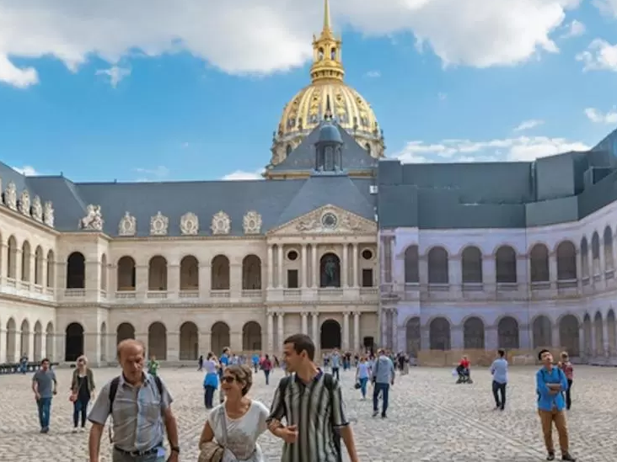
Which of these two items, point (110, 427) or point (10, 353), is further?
point (10, 353)

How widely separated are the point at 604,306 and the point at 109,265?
38744 millimetres

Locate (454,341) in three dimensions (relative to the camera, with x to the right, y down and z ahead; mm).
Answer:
(10934, 8261, 66534)

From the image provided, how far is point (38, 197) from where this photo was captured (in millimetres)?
68513

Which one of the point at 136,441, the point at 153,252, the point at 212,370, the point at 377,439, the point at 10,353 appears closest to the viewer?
the point at 136,441

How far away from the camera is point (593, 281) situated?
6154 centimetres

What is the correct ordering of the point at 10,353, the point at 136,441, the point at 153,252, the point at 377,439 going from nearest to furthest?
the point at 136,441 → the point at 377,439 → the point at 10,353 → the point at 153,252

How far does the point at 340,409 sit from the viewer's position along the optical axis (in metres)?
6.68

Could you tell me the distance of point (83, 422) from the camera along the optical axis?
18378mm

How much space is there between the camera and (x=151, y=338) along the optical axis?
75.6 meters

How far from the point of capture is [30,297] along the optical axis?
63.1 meters

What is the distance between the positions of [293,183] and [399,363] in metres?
30.0

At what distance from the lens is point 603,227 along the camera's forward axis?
5936 cm

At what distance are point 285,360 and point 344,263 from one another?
64169mm

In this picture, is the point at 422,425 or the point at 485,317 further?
the point at 485,317

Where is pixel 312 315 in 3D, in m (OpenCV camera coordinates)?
(0.30, 6.74, 71.09)

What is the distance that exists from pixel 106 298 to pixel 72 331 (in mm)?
3773

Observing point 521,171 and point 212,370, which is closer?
point 212,370

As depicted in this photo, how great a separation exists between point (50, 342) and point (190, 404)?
4583 cm

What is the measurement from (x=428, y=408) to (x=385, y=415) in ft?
9.03

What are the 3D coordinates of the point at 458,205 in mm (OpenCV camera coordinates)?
(11564, -1936, 68707)

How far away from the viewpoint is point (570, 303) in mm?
65141

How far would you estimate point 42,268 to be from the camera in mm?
66554
